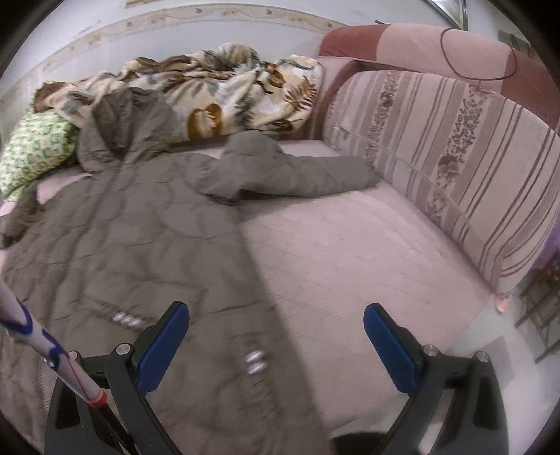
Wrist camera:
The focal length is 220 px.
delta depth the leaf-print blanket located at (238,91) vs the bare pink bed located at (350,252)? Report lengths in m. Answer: Looks like 0.230 m.
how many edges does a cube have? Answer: 12 edges
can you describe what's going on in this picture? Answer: a gripper is reaching towards a pink bed or sofa bed that's partly covered by a rumpled grey patterned blanket. a big striped cushion leans on the right, and a brown and cream patterned cloth is bunched up at the back.
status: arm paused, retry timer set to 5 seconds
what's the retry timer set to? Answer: 5 seconds
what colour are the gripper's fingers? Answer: the gripper's fingers are black.
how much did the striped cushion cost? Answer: i can't tell what the cushion cost from a photo.
